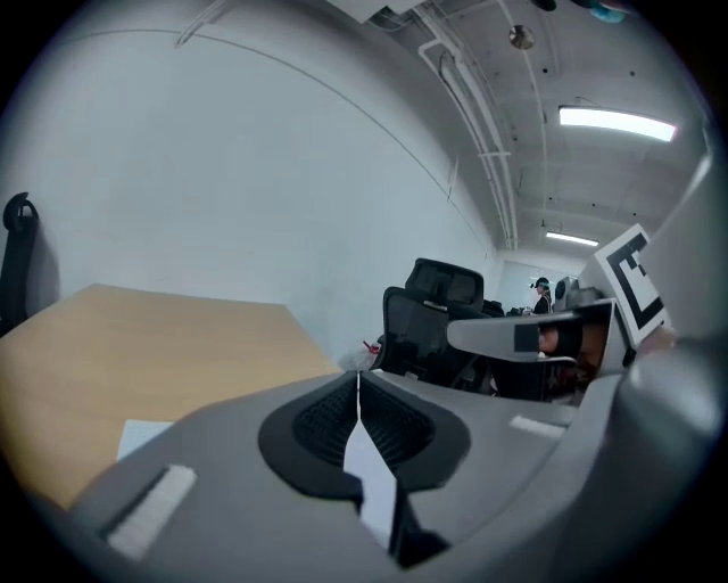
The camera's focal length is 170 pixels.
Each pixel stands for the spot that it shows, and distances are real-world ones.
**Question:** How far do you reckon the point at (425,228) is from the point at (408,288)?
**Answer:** approx 109.4 cm

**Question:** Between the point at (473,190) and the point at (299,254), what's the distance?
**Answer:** Straight line: 276.6 cm.

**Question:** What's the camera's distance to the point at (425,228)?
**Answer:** About 155.8 cm from the camera.

